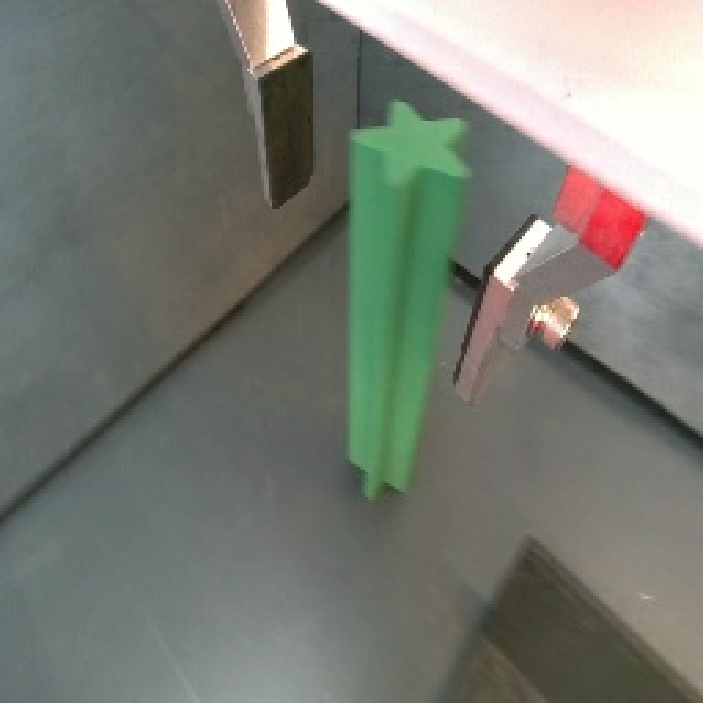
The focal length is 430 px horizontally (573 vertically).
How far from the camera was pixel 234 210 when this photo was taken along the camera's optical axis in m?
0.293

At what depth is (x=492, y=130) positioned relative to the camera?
298 mm

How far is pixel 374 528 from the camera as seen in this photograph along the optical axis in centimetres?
22.6

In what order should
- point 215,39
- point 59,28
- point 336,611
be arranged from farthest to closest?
point 215,39 > point 59,28 > point 336,611

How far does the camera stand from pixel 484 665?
190 millimetres

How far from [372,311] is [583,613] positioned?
128mm

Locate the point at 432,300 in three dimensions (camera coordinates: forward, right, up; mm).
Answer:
(149, 31, 14)

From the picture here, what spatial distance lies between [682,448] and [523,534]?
0.109m

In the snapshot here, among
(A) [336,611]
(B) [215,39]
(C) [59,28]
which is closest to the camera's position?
(A) [336,611]

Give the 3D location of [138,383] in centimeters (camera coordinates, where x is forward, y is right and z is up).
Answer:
(25.9, -12.4, -1.3)

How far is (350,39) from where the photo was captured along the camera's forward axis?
1.129ft

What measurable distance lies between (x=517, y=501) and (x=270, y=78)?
0.201 m

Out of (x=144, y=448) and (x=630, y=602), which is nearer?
(x=630, y=602)

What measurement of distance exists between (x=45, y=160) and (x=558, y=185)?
1.004 feet

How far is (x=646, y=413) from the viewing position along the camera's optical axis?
0.850 feet

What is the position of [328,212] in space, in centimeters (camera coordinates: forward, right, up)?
(33.5, -1.2, 8.3)

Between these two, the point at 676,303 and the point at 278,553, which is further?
the point at 676,303

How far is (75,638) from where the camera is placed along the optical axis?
7.94 inches

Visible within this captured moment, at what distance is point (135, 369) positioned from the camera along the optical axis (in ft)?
0.847

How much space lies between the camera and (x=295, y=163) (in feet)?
0.446

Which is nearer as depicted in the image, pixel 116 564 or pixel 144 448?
pixel 116 564

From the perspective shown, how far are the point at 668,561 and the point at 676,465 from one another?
0.047m

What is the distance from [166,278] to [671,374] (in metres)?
0.304
